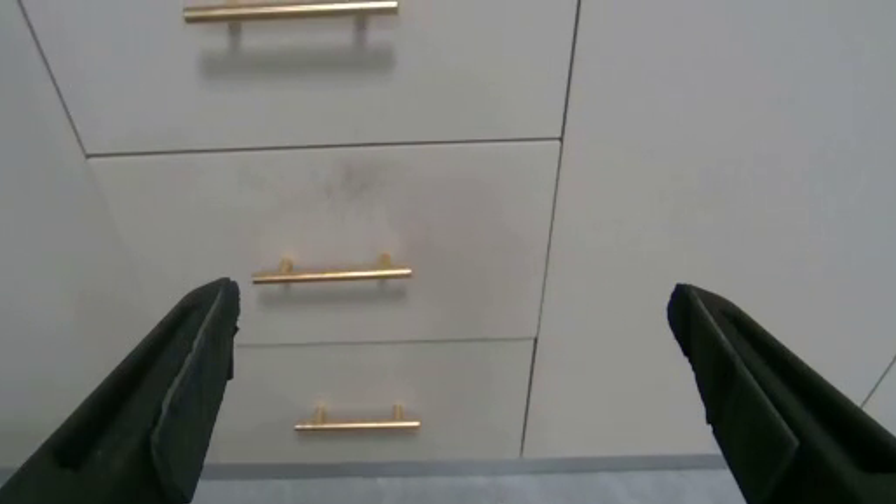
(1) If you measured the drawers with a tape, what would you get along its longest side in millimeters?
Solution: approx. 411 mm
